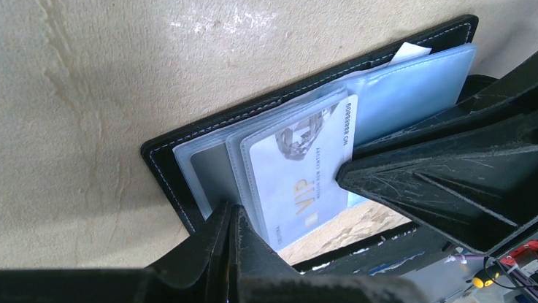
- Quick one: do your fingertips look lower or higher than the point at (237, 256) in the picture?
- higher
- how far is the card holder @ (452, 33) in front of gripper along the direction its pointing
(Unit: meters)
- 0.056m
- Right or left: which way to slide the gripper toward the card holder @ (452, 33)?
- right
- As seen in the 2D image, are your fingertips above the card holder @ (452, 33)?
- no
